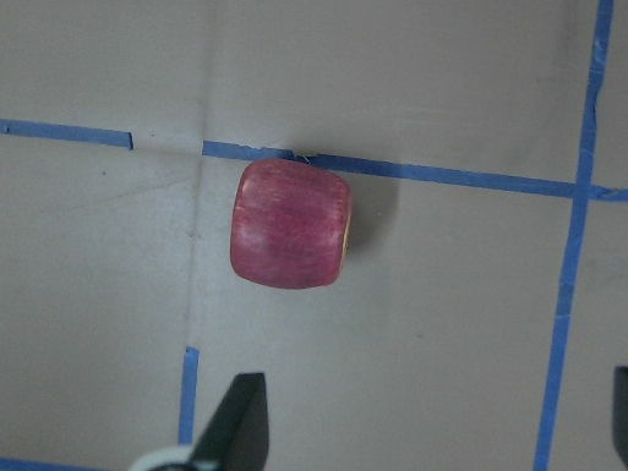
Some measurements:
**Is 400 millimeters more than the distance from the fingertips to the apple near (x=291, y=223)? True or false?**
True

